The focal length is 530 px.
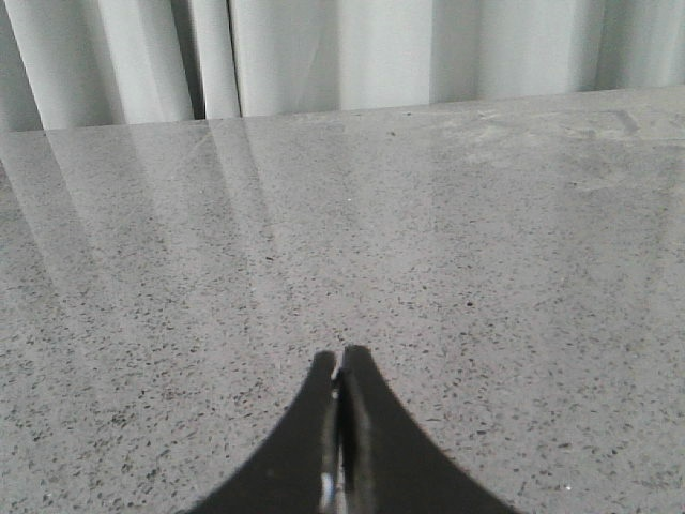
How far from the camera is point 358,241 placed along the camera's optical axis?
0.34m

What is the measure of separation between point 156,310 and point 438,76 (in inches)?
17.92

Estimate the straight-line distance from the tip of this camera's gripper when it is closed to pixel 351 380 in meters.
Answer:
0.02

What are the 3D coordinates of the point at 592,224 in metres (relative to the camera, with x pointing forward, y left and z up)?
(0.331, -0.158, 0.013)

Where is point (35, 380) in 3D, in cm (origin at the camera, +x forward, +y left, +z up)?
(24.3, 13.8, -6.2)

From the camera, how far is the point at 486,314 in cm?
25.9

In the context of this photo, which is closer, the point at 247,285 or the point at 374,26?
the point at 247,285

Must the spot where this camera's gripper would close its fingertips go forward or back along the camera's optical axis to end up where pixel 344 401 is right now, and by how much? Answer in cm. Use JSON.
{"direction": "back", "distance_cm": 2.6}

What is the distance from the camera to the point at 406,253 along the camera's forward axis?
1.043ft

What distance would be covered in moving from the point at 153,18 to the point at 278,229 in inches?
14.98

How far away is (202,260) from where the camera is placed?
1.087ft

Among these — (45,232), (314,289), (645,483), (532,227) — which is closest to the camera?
(645,483)

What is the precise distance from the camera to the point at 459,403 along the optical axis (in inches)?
8.23

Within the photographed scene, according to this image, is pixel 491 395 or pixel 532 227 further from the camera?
pixel 532 227

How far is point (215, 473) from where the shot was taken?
0.623 feet

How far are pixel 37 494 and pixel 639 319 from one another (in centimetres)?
25.8

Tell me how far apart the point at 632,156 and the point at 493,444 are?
329 mm

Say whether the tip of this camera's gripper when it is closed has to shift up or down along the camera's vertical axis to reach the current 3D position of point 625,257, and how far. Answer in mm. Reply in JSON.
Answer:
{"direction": "up", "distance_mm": 25}

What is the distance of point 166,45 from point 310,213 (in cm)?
36.4

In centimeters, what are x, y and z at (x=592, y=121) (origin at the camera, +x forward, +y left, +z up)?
(51.5, -24.6, 11.9)

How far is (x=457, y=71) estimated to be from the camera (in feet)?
2.04

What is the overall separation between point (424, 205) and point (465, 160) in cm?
9.7

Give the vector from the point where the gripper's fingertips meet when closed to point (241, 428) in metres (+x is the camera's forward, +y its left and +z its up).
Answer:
(0.091, 0.041, -0.040)

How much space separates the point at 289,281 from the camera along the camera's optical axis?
302 mm

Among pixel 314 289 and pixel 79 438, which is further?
pixel 314 289

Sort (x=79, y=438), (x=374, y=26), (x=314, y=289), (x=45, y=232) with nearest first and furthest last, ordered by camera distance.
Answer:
(x=79, y=438) → (x=314, y=289) → (x=45, y=232) → (x=374, y=26)

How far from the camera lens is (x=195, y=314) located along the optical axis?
28.0 cm
